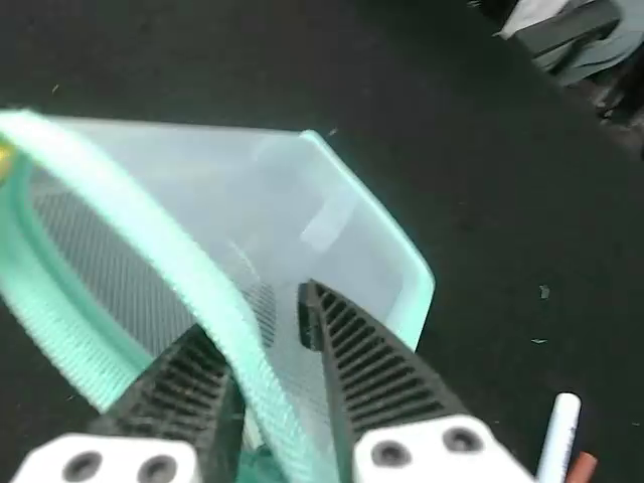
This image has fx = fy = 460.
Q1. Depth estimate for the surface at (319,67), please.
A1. 34.1 cm

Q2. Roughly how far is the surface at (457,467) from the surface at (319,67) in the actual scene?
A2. 31.4 cm

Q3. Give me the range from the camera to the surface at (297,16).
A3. 35.4 cm

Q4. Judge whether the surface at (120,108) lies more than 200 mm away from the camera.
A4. yes

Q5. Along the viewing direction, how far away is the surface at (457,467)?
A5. 7.1 cm

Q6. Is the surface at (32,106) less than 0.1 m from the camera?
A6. no

